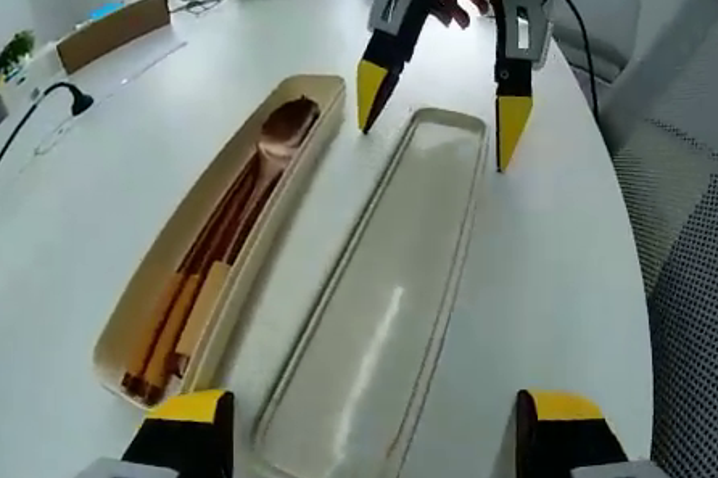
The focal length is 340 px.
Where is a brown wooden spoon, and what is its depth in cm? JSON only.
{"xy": [279, 139], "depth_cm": 19.1}
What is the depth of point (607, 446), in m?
0.06
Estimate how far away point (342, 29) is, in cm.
39.5
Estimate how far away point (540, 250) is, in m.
0.17
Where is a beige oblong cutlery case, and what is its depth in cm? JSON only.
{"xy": [158, 340], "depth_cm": 11.8}
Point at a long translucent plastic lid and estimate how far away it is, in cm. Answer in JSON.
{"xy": [375, 308], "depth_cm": 14.4}
